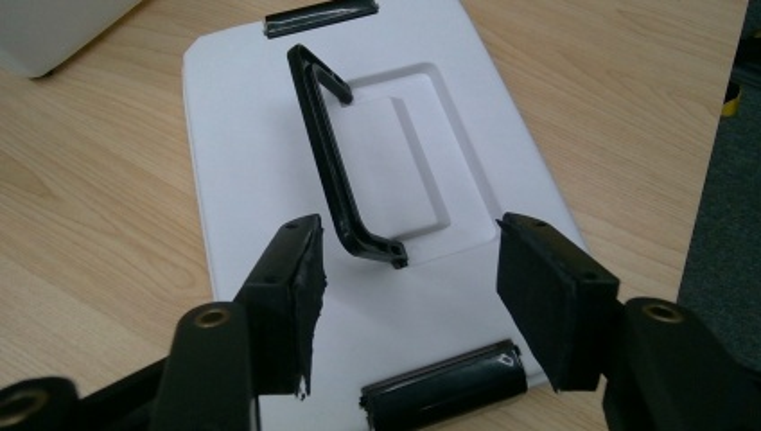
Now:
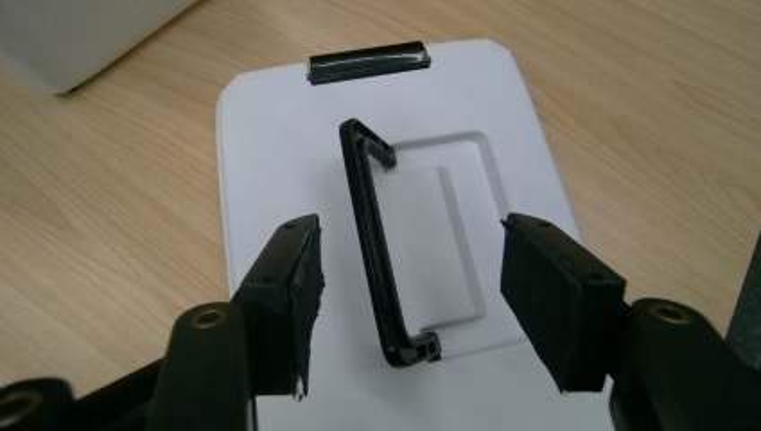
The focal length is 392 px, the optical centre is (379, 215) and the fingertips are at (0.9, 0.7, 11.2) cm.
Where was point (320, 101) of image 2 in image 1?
[276, 51]
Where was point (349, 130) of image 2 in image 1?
[296, 56]
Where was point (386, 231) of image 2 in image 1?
[343, 157]
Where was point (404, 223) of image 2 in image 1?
[363, 149]
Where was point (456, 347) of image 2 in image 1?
[422, 255]
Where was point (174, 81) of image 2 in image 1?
[144, 58]
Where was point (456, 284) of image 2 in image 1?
[418, 197]
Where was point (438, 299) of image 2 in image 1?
[400, 209]
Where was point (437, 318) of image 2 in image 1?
[400, 229]
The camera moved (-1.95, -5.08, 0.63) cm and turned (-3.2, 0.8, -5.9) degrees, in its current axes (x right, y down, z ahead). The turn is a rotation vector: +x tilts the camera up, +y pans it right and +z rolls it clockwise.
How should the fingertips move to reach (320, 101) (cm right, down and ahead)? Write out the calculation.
Match in image 1: (276, 51)
Lens distortion: small
With the camera's turn undone = (276, 51) rotated by (3.2, -0.8, 5.9) degrees = (286, 14)
Parallax in y = 14 − 101 = -87 px
Pixels from centre = 14 − 215 = -201 px
Depth = (focal length × move down − pixels from centre × move ahead) ÷ parallax = (392 × (-5.08) − (-201) × 0.63) ÷ (-87) = (-1991.36 − (-126.63)) ÷ (-87) = -1864.73 ÷ (-87) = 21.4 cm
Right of the camera = (x − centre x) × depth ÷ focal length = (320 − 379) × 21.4 ÷ 392 = -3.2 cm
Down from the camera = (y − centre y) × depth ÷ focal length = (101 − 215) × 21.4 ÷ 392 = -6.2 cm
Offset = (right, down, depth) − fingertips = (-3.2, -6.2, 21.4) − (0.9, 0.7, 11.2) = (-4.1, -6.9, 10.2) cm
Would the fingertips close on that exact spot? no
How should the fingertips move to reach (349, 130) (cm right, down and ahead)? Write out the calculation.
Match in image 1: (296, 56)
Lens distortion: small
With the camera's turn undone = (296, 56) rotated by (3.2, -0.8, 5.9) degrees = (307, 21)
Parallax in y = 21 − 130 = -109 px
Pixels from centre = 21 − 215 = -194 px
Depth = (focal length × move down − pixels from centre × move ahead) ÷ parallax = (392 × (-5.08) − (-194) × 0.63) ÷ (-109) = (-1991.36 − (-122.22)) ÷ (-109) = -1869.14 ÷ (-109) = 17.1 cm
Right of the camera = (x − centre x) × depth ÷ focal length = (349 − 379) × 17.1 ÷ 392 = -1.3 cm
Down from the camera = (y − centre y) × depth ÷ focal length = (130 − 215) × 17.1 ÷ 392 = -3.7 cm
Offset = (right, down, depth) − fingertips = (-1.3, -3.7, 17.1) − (0.9, 0.7, 11.2) = (-2.2, -4.4, 5.9) cm
Would the fingertips close on that exact spot? no
